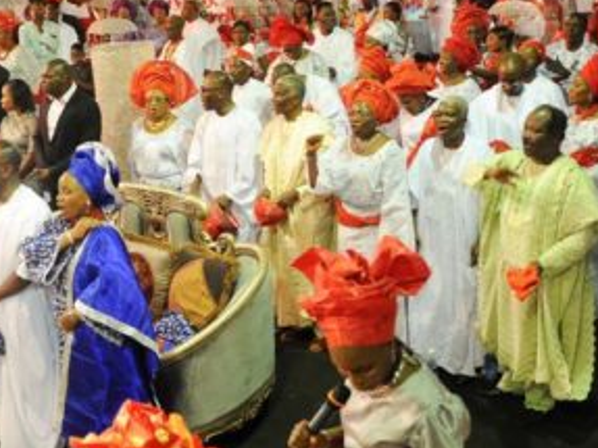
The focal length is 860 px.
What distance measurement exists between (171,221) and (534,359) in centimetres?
209

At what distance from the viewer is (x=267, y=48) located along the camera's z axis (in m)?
9.24

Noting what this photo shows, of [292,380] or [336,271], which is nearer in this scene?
[336,271]

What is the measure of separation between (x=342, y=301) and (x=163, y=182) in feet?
12.6

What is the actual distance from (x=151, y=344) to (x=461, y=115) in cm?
200

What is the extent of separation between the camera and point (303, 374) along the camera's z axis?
5.11 meters

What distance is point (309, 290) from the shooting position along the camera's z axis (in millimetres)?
5395

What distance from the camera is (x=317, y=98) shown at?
6.53 m

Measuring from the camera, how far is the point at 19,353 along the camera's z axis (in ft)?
13.1

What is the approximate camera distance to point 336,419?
3934 millimetres

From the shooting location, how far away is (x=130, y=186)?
506 cm

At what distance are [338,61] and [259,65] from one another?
1092 millimetres

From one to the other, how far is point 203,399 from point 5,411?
0.95m

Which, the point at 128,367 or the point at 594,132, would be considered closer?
the point at 128,367

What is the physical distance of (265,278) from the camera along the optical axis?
14.6 ft

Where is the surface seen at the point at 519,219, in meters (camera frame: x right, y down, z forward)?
(1.05, -0.02, 4.15)

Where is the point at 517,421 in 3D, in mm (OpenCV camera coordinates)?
(1111, 1008, 4448)

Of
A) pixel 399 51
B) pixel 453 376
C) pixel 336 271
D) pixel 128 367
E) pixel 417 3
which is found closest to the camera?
pixel 336 271

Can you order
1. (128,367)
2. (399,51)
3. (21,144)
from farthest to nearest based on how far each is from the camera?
1. (399,51)
2. (21,144)
3. (128,367)

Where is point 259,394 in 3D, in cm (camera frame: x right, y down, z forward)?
(-21, 90, 452)

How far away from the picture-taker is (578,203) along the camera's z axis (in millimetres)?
3989

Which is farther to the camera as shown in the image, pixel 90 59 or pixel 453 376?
pixel 90 59

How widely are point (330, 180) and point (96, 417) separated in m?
1.79
